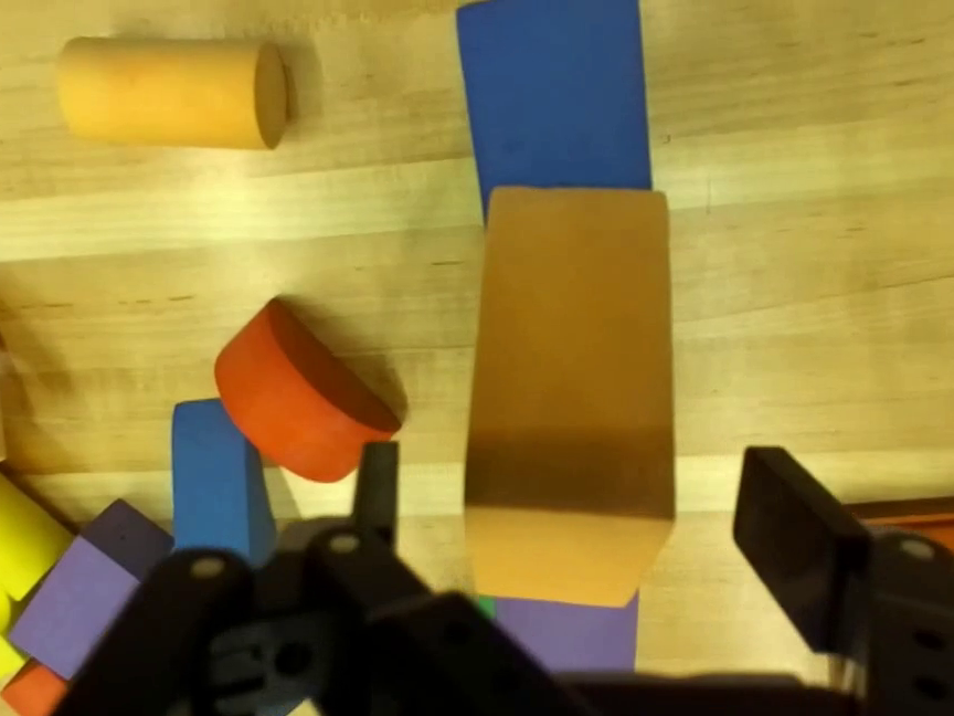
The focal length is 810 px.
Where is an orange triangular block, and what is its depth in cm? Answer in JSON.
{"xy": [571, 451], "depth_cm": 14.6}
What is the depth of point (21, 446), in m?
0.39
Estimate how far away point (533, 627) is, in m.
0.21
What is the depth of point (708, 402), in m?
0.34
